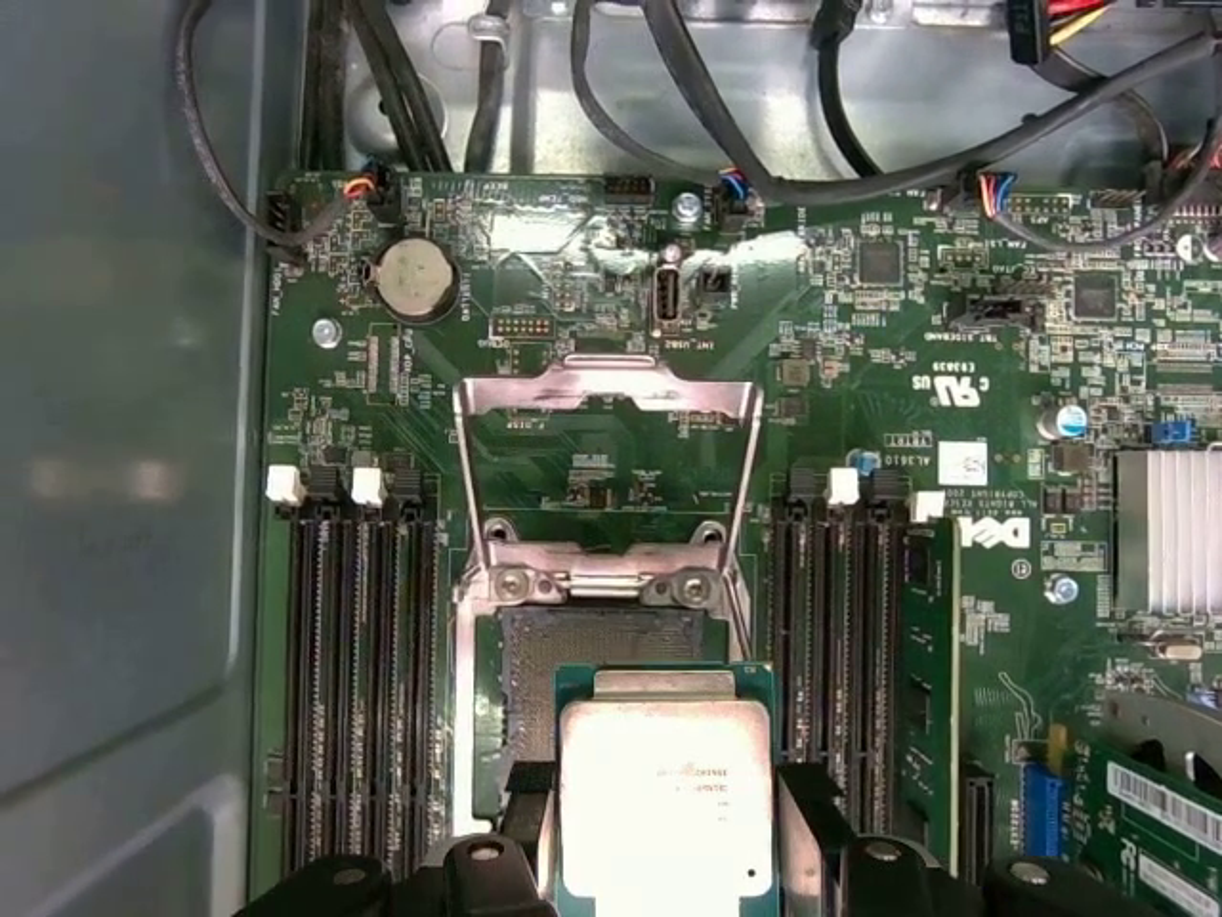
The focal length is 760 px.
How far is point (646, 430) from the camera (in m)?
0.20
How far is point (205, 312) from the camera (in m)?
0.17
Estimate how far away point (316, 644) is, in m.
0.19
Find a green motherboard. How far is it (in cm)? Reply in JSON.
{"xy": [927, 606], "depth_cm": 17.7}
